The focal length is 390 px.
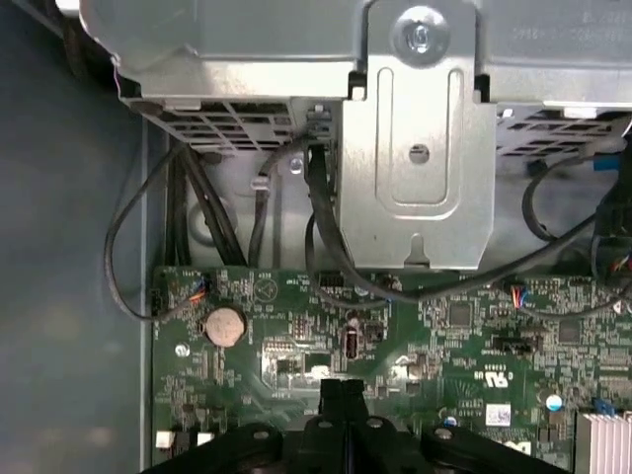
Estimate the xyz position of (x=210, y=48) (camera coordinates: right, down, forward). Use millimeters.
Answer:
(-32, -61, 123)

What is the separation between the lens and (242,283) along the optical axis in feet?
0.677

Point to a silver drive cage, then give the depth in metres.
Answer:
[414,148], 0.123 metres

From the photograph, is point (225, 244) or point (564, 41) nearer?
point (564, 41)

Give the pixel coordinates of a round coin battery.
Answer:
(223, 325)

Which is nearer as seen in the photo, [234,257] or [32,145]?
[32,145]

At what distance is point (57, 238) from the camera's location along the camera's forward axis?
0.134 metres

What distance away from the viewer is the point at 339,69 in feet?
0.406

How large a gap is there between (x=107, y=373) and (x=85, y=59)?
4.94 inches

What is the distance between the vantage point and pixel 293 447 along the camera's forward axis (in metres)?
0.105

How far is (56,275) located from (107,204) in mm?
42

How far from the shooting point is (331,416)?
0.118 metres

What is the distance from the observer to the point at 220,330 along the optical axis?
20.1 cm

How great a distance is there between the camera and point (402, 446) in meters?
0.095

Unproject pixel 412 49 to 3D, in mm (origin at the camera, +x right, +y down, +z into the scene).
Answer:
(31, -60, 121)

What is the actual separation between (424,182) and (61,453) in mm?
158

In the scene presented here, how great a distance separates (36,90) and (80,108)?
0.075ft

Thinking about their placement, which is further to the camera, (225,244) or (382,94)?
(225,244)

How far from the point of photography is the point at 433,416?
0.677ft

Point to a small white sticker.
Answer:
(497,414)
